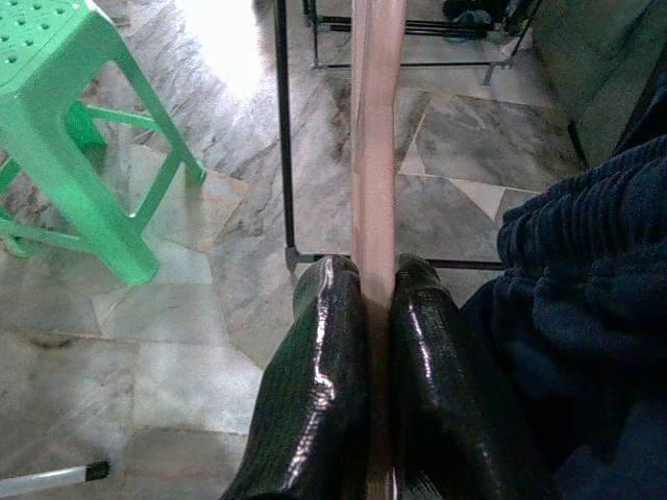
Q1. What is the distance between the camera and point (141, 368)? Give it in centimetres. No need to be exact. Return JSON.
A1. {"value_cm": 78}

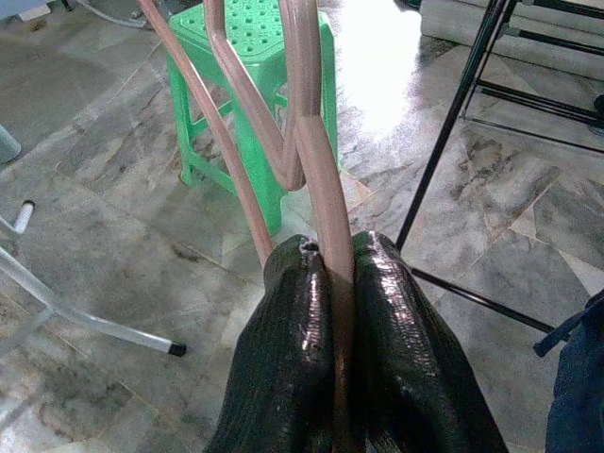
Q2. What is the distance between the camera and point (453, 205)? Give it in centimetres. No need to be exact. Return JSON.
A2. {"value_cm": 101}

